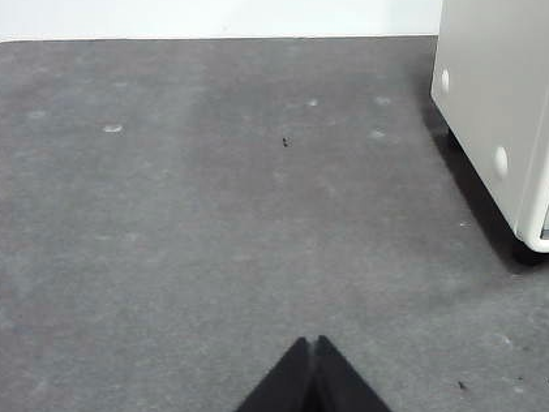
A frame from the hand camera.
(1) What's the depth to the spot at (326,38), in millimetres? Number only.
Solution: 714
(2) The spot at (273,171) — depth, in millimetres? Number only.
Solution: 440
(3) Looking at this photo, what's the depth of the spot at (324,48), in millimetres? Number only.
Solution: 680
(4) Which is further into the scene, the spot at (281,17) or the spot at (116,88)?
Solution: spot at (281,17)
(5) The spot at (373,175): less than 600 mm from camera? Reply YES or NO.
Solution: YES.
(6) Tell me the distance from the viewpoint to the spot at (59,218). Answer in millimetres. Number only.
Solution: 394
